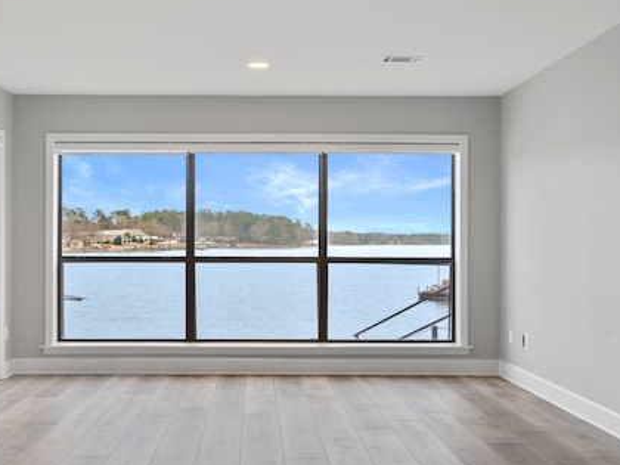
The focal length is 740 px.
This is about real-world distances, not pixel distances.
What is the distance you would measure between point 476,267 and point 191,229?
2.62 m

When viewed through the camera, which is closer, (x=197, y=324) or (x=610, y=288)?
(x=610, y=288)

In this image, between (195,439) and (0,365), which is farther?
(0,365)

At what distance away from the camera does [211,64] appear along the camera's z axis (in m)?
5.46

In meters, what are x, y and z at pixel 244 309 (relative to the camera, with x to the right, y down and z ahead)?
(-0.61, 0.71, 6.82)

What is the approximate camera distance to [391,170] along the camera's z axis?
709 cm

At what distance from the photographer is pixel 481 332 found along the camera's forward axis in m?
6.81

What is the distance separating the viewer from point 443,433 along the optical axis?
461 cm

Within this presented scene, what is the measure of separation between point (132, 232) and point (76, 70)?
176 cm

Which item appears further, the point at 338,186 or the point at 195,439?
the point at 338,186

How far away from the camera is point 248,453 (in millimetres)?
4046

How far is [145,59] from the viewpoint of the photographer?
17.5 ft

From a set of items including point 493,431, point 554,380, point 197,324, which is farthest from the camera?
point 197,324

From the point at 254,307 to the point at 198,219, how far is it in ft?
3.20

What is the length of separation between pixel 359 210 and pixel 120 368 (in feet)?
8.67

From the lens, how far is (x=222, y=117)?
6.65 meters

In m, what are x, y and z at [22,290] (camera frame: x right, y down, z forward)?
(-2.59, 0.52, 6.52)

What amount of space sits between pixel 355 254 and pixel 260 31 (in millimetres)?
2798

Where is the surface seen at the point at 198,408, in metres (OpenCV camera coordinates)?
(-0.79, 1.25, 5.19)

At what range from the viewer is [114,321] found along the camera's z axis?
22.2ft

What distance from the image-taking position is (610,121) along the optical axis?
4.81m

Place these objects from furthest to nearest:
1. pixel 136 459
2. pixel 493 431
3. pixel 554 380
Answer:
pixel 554 380 > pixel 493 431 > pixel 136 459

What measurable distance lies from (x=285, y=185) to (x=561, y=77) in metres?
2.61
